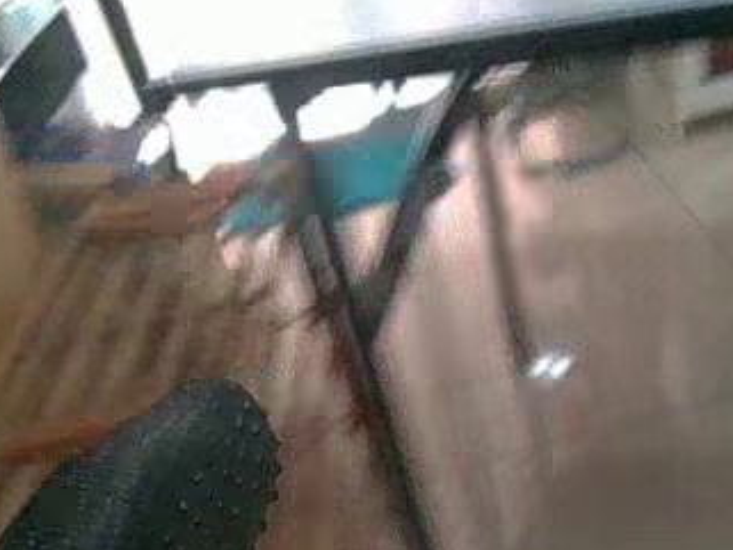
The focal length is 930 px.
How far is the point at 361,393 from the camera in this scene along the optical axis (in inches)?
27.52

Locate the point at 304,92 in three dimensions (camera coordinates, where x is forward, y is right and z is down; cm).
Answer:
(57.2, -3.6, -10.9)

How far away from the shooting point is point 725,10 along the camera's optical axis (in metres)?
0.468

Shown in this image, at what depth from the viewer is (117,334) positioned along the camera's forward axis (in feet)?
2.756

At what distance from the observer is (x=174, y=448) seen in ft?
0.276

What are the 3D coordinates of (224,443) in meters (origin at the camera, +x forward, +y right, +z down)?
(0.093, -0.014, 0.017)

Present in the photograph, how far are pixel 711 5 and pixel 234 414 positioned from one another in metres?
0.445

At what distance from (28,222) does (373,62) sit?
0.553 m

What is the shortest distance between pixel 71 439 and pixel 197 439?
66.8cm

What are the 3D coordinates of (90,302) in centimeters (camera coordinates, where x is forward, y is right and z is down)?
(90.3, -25.6, 2.8)

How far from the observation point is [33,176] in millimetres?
1018

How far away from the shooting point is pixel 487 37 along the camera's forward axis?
51.3cm

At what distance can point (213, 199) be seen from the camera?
3.256ft

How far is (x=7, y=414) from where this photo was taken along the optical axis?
0.760 metres

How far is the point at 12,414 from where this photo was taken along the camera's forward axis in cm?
76.0
